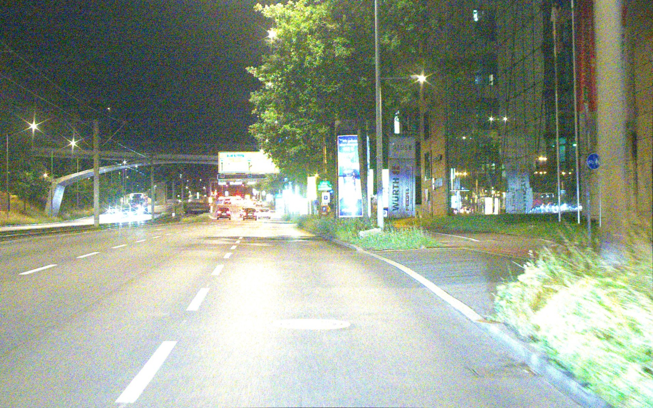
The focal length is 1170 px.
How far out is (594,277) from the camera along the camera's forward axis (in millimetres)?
10939

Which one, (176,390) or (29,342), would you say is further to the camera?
(29,342)

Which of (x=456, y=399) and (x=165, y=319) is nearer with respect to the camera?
(x=456, y=399)

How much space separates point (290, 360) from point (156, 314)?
3663mm

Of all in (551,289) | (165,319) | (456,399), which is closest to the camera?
(456,399)

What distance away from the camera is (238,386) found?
8863 millimetres

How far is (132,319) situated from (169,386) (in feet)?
13.9

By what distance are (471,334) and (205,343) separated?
2.76 m

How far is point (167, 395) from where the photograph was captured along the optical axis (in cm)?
846

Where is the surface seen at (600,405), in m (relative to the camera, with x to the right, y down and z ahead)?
(1.84, 1.36, 7.76)

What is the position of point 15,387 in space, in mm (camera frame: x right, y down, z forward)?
(-2268, 1370, 8553)

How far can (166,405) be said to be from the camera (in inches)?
316

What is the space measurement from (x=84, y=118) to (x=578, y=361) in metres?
71.7

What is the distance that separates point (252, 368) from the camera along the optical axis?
9.63 metres

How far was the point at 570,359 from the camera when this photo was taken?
8377 mm

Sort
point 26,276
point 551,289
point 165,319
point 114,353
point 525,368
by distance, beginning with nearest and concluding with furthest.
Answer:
point 525,368
point 114,353
point 551,289
point 165,319
point 26,276

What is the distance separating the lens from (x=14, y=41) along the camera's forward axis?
134ft

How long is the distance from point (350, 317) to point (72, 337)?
3.42 meters

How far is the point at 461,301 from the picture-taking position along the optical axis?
14.7 metres

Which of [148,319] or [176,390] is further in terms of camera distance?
[148,319]

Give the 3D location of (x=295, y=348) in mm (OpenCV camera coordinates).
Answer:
(-275, 1378, 10897)

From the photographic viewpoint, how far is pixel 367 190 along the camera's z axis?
48977 millimetres

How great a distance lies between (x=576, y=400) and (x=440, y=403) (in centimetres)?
99
